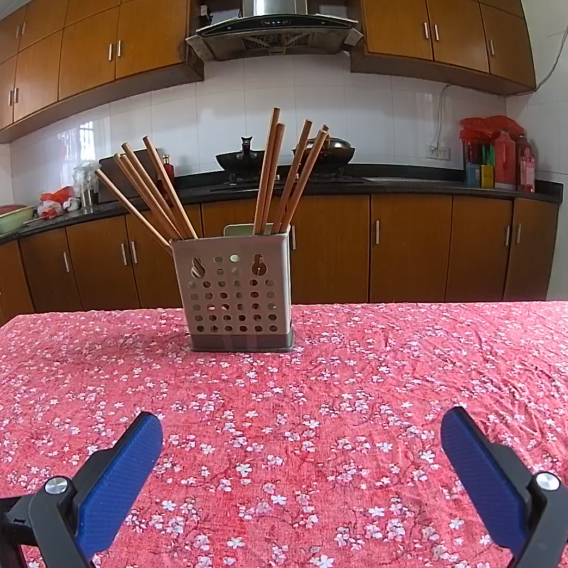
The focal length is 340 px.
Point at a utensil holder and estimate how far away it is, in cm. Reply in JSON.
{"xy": [235, 278], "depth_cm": 36.7}
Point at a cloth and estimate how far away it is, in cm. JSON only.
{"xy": [304, 523], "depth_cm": 19.5}
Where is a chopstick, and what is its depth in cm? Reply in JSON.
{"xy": [283, 207], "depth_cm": 32.1}
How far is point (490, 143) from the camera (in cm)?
161.4
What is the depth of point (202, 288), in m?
0.374
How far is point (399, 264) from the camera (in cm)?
156.0
